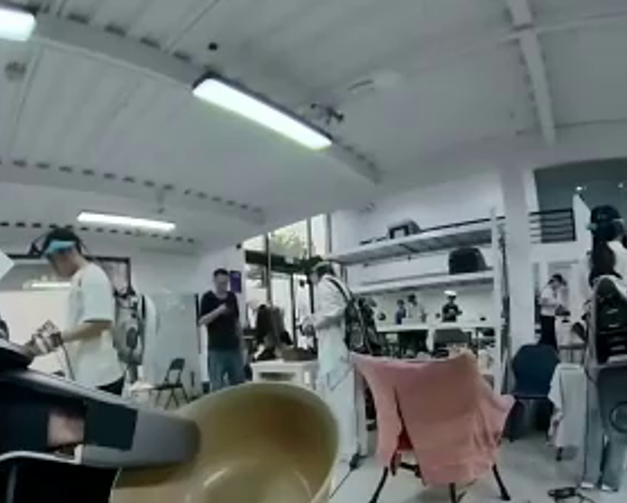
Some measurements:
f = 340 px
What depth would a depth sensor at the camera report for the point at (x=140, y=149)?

~3.40 m.

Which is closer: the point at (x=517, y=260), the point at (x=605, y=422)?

The point at (x=605, y=422).

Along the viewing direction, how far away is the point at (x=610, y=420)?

~1.35 m.

